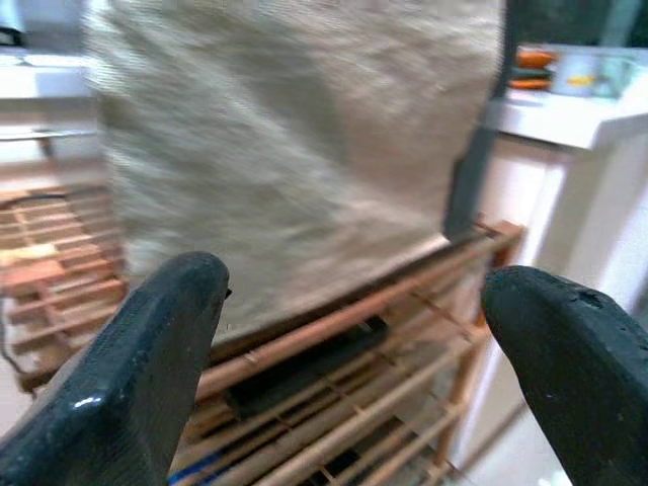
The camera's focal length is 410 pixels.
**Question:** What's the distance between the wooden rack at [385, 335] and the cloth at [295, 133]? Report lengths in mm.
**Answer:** 442 millimetres

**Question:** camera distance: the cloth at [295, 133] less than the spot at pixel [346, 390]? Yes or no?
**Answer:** yes

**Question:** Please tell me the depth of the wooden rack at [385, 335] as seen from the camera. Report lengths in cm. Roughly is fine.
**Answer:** 65 centimetres

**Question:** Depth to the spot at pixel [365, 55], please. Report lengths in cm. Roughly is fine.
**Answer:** 30 centimetres

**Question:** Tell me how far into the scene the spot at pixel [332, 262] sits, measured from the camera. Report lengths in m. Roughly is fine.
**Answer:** 0.36 metres

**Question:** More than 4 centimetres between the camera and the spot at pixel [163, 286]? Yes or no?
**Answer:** yes

